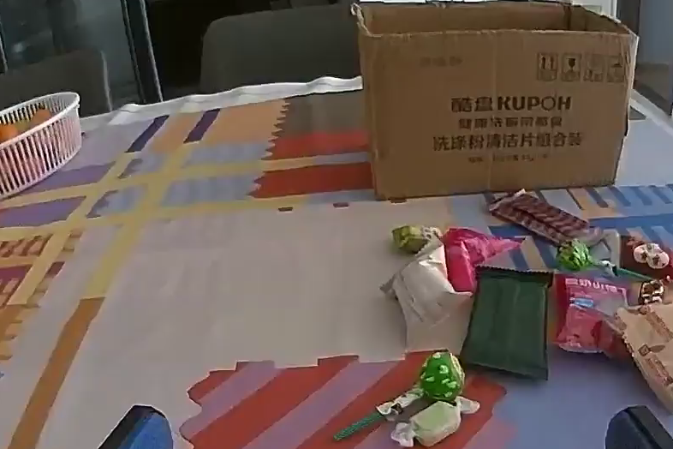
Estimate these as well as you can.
> Is the dark green packet more than 3 cm wide, edge to edge?
Yes.
> How far does the dark green packet lie from the point of view of this shot? Round it.
Around 30 cm.
